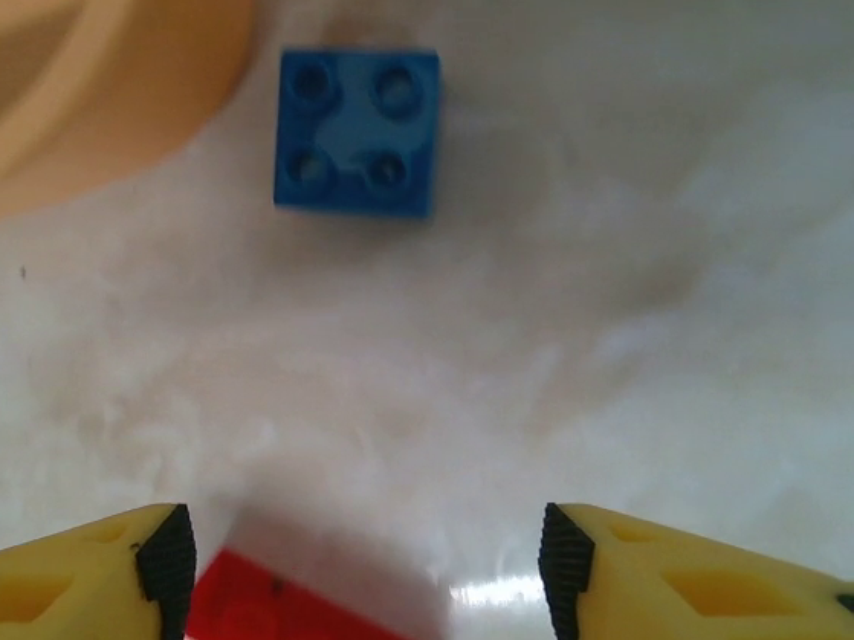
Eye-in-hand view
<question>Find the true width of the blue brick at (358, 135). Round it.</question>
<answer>3 cm, roughly.</answer>
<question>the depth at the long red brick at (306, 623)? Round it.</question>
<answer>About 14 cm from the camera.</answer>
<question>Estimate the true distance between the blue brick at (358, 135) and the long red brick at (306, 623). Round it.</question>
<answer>Just about 11 cm.</answer>
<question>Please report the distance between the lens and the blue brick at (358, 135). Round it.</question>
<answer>I'd estimate 12 cm.</answer>
